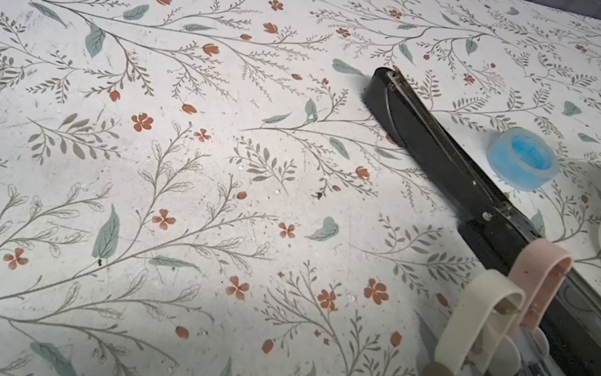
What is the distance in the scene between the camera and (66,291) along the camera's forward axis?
0.622 ft

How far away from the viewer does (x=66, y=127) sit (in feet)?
0.808

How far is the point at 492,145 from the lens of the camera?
1.271ft

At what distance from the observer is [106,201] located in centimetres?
22.8

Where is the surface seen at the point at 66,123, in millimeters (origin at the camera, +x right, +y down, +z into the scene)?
(-165, -43, 248)

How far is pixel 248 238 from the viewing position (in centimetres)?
25.2

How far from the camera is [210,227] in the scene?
0.246 metres

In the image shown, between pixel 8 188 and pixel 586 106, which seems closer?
pixel 8 188

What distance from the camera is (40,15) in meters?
0.295

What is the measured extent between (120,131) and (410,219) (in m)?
0.224

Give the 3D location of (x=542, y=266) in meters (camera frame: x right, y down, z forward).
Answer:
(0.124, 0.040, 0.234)

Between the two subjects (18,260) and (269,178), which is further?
(269,178)

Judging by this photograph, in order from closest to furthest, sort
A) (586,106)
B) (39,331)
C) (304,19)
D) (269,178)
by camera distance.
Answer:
(39,331) → (269,178) → (304,19) → (586,106)

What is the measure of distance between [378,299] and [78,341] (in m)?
0.184

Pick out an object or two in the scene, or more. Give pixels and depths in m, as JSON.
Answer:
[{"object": "blue tape roll", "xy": [524, 158], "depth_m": 0.394}]

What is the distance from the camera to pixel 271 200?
276 mm

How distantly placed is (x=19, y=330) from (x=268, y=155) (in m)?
0.197

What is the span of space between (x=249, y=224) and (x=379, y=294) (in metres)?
0.095
